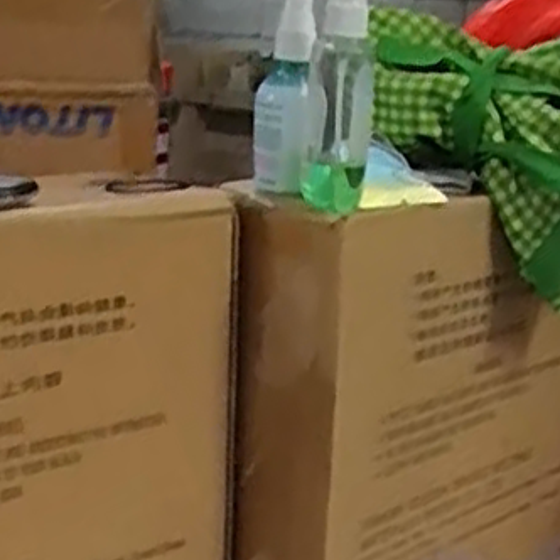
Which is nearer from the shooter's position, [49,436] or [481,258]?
[49,436]

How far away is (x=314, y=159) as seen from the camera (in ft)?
1.939

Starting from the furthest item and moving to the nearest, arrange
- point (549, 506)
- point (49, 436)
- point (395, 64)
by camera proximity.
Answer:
point (549, 506) > point (395, 64) > point (49, 436)

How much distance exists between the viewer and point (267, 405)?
0.629 m

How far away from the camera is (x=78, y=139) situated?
767mm

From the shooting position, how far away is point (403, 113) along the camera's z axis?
679 mm

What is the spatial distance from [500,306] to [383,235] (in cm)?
13.4

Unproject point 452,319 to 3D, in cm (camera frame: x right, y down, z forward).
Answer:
(10.4, 2.4, 64.8)

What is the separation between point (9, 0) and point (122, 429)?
1.133ft

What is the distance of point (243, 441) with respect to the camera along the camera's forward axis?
63.8 cm

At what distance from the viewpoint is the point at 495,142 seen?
65.7 cm

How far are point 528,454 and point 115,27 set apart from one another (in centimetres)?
41.9

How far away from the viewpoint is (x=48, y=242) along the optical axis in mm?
538

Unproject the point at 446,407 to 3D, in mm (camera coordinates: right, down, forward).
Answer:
(102, 78, 663)

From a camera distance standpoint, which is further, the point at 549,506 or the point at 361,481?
the point at 549,506

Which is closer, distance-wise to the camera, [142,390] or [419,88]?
[142,390]

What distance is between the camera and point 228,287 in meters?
0.605

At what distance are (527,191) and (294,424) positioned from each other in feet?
0.649

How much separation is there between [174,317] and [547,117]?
0.256 metres

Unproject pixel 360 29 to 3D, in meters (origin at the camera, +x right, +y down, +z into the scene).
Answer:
(0.043, -0.134, 0.572)

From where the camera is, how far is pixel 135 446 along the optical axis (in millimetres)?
597

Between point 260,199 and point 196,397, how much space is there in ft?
0.387

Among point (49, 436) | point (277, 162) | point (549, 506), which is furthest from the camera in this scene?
point (549, 506)
